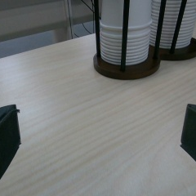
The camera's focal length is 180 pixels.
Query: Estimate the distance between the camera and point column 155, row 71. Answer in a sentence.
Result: Point column 155, row 71 sits 11 inches from the camera.
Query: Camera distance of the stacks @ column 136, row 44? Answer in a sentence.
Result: As far as I can tell, the stacks @ column 136, row 44 are 10 inches from the camera.
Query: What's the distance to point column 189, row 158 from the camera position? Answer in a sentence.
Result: Seen from the camera, point column 189, row 158 lies at a depth of 6 inches.
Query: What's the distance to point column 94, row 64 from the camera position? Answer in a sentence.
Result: The distance between the lens and point column 94, row 64 is 11 inches.
